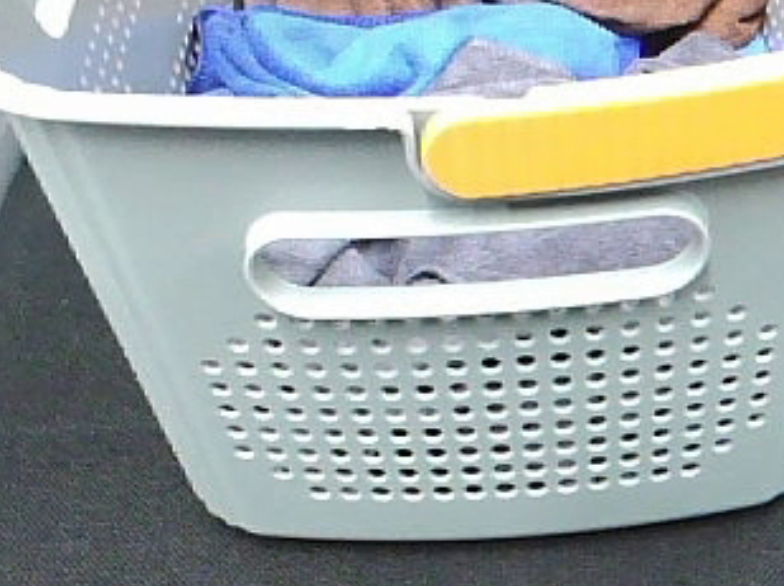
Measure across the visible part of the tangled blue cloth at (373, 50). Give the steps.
Real size ≈ 18.4 cm
Edge pixels: (201, 52), (640, 47)
Size in pixels = √((640 - 201)² + (52 - 47)²) = 439 px
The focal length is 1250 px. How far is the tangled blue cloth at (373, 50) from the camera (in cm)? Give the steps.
Distance = focal length × real size / size in pixels = 1250 × 18.4 / 439 = 52.4 cm
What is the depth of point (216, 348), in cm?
36.6
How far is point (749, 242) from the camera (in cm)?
34.1
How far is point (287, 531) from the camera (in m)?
0.436
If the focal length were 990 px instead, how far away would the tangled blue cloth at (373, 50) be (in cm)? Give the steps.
Distance = focal length × real size / size in pixels = 990 × 18.4 / 439 = 41.5 cm
